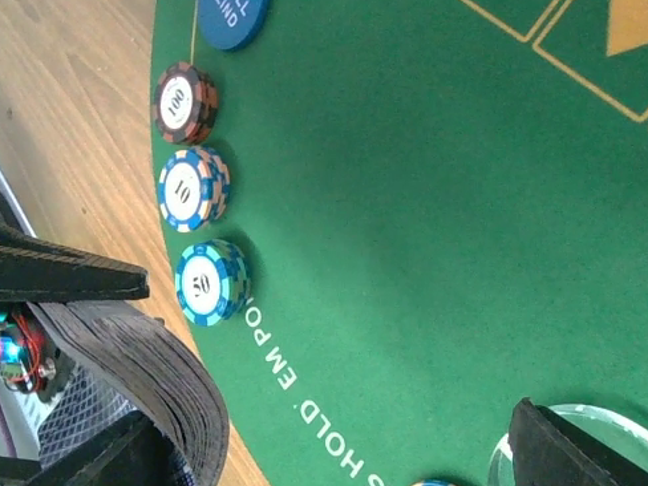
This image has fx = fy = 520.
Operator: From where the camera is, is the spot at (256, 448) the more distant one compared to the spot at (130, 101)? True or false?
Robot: False.
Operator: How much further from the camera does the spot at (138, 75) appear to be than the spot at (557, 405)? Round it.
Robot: 15 cm.
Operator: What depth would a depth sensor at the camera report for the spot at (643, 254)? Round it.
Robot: 15 cm.
